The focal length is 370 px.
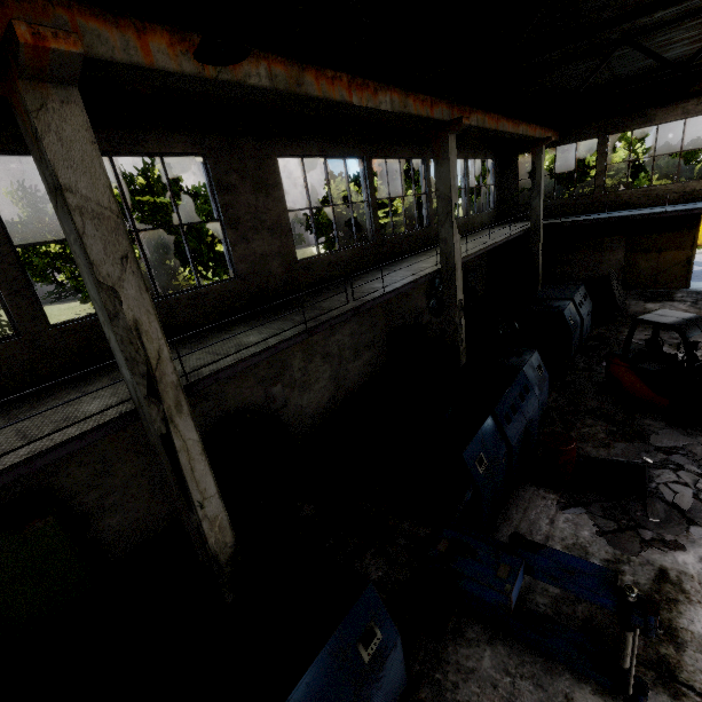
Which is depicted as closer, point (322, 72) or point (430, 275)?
point (322, 72)

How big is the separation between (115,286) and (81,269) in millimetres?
445

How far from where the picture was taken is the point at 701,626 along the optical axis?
500 cm

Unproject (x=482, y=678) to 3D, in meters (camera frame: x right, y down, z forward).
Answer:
(1.75, 4.34, 4.84)

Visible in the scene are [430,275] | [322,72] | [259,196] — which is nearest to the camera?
[322,72]

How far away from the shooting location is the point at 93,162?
3763mm

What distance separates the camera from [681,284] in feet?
59.9

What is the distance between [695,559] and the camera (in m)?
5.86

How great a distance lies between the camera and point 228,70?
4.79 m

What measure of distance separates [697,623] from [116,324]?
853 cm

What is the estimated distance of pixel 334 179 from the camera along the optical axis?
2210cm

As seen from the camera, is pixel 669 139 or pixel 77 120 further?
pixel 669 139

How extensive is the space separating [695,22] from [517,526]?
1556 cm

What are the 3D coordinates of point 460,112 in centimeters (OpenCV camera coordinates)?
(300, -651, 1005)

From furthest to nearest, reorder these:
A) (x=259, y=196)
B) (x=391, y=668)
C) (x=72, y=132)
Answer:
(x=259, y=196)
(x=391, y=668)
(x=72, y=132)

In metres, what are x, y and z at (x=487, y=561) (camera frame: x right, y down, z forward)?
(1.70, 2.62, 4.56)

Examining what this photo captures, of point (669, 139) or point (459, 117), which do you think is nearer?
point (459, 117)

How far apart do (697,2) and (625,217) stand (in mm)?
8196

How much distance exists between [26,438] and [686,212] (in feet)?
72.2

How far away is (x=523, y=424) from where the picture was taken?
809 centimetres

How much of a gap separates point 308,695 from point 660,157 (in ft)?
152

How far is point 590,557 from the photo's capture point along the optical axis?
6.16 m

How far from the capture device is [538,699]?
456 cm
